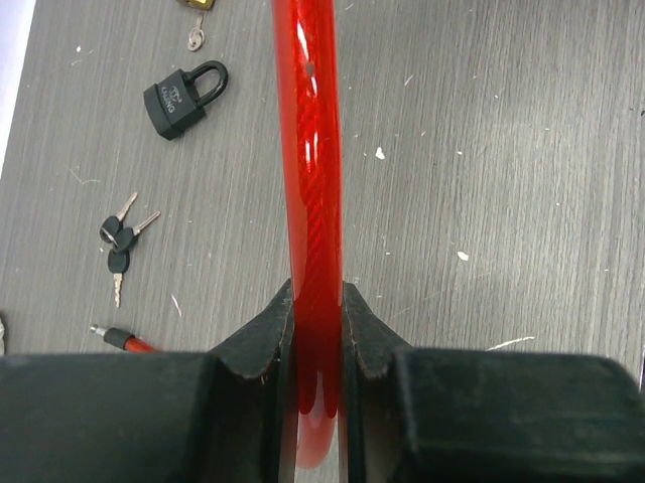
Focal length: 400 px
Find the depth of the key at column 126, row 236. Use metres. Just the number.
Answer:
0.41
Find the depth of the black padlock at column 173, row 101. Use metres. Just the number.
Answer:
0.38
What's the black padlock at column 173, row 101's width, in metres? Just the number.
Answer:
0.05
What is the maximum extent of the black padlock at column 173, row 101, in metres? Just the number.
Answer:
0.09
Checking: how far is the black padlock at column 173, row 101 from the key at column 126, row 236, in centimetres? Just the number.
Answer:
15
